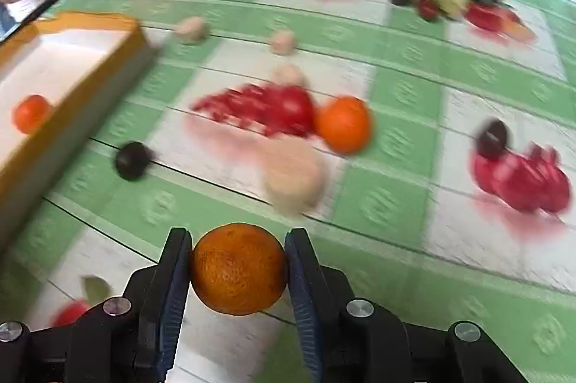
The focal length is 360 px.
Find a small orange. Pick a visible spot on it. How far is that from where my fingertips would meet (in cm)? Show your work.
Where the fingertips would meet: pixel (237, 244), depth ≈ 12.9 cm
Small orange: pixel (343, 122), depth ≈ 20.5 cm
Forward = object depth - fingertip depth = 20.5 - 12.9 = 7.6 cm
Right of the fingertips ≈ 6.3 cm
Down from the fingertips ≈ -5.0 cm
Distance = sqrt(forward^2 + right^2 + down^2) = sqrt(7.6^2 + 6.3^2 + (-5.0)^2) = 11.1 cm
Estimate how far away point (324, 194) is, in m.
0.207
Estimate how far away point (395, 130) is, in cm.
22.6
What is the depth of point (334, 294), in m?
0.086
